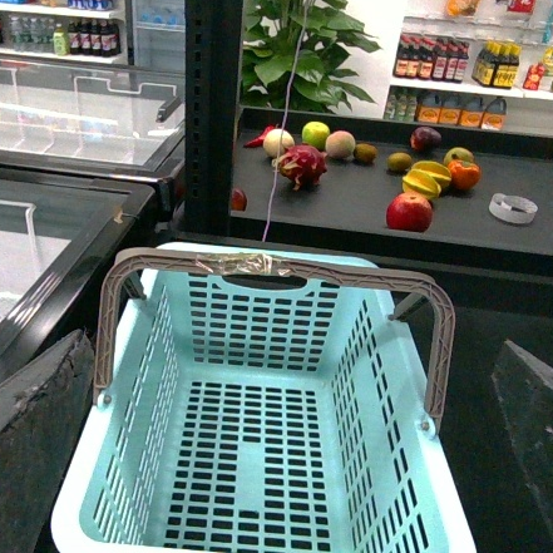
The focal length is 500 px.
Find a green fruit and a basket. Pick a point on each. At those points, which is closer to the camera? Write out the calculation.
Green fruit: pixel (399, 161), depth ≈ 145.2 cm
Basket: pixel (260, 421), depth ≈ 67.1 cm
Compare the depths: 67.1 < 145.2
Closer to the camera: basket
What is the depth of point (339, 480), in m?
0.60
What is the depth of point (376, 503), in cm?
48.1
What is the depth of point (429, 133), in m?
1.56
